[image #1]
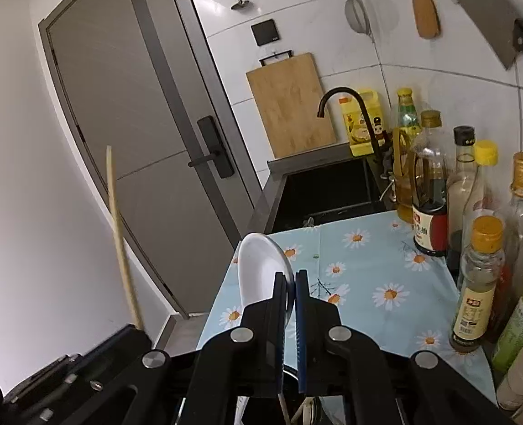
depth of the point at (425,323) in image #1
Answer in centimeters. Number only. 34.2
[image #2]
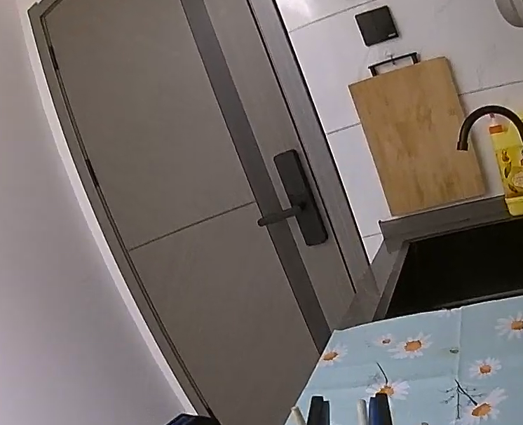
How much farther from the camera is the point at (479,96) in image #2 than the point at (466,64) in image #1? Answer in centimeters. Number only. 65.1
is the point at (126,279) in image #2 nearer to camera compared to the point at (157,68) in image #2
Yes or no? no
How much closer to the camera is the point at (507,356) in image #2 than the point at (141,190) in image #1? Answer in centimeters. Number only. 94.2
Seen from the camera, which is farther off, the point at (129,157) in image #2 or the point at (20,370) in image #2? point at (129,157) in image #2
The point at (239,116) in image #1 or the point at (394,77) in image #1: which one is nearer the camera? point at (394,77) in image #1
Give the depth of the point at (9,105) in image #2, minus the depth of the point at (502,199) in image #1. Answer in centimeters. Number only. 114.7
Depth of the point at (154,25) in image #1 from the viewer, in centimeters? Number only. 94.0
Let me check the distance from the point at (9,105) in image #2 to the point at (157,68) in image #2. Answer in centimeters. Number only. 61.7
